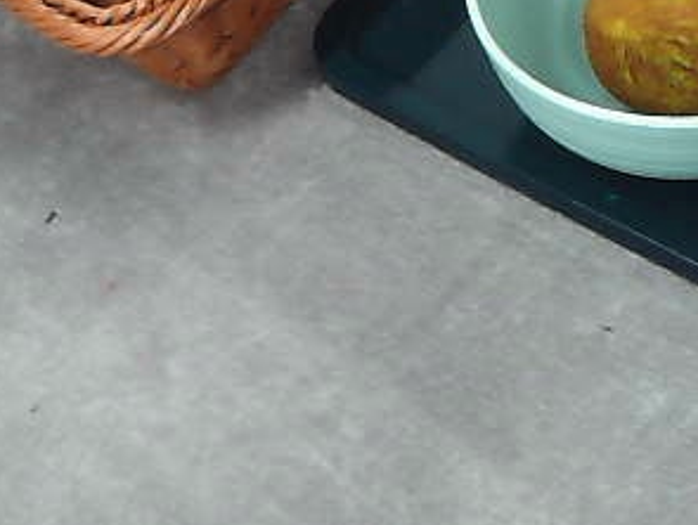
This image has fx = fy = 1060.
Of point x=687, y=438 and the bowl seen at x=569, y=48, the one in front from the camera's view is point x=687, y=438.
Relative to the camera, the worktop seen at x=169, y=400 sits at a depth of 0.330 m.
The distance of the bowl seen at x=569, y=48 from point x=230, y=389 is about 0.147 m.
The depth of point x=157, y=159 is 0.384 m.
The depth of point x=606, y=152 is 0.298 m.
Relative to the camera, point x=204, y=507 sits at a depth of 0.308 m.
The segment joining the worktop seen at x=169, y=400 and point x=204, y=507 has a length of 0.039 m.
